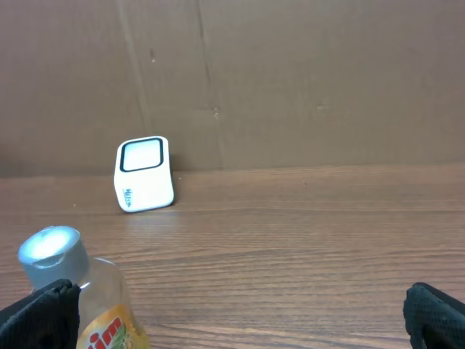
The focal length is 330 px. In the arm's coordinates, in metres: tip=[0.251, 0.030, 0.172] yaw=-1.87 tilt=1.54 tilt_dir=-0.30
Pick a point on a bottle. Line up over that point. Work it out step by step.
Bottle: at (54, 258)
Going straight down, the gripper lands: below the image
Offset right in the image ≈ -0.109 m
Offset up in the image ≈ 0.065 m
Image right, in the arm's axes = (cos(yaw), sin(yaw)) = (cos(-1.87), sin(-1.87)) = (-0.295, -0.956)
Image up, in the arm's axes = (-sin(yaw), cos(yaw)) = (0.956, -0.295)
Move = offset right · image right + offset up · image up = -0.109 · (-0.295, -0.956) + 0.065 · (0.956, -0.295) = (0.094, 0.085) m
New position = tip + move = (0.251, 0.030) + (0.094, 0.085) = (0.345, 0.115) m
Distance to move = √(0.094² + 0.085²) = 0.127 m
Lined up already (within 0.02 m)? 0.127 ≥ 0.02, so no
